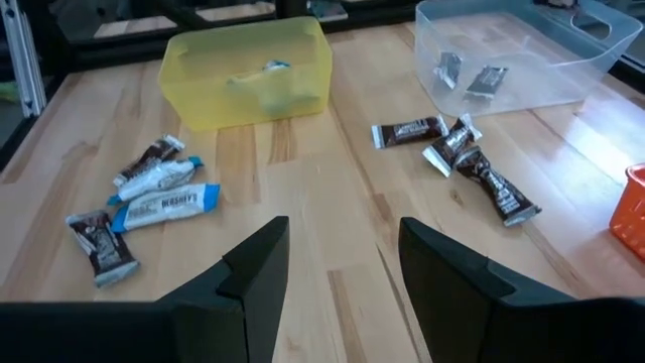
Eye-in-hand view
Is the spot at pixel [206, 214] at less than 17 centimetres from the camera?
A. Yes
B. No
B
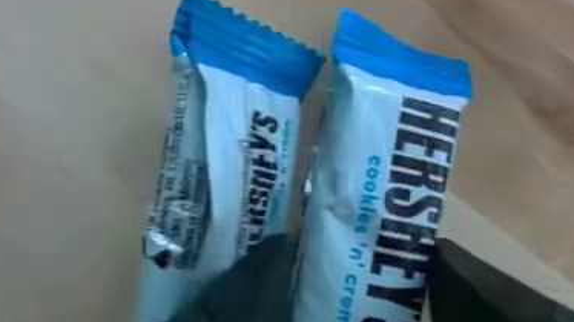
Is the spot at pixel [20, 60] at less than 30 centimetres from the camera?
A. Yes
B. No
A
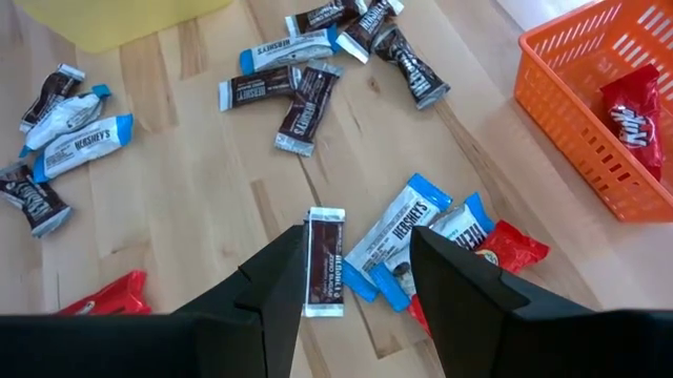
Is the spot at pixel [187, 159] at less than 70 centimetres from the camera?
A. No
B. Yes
B
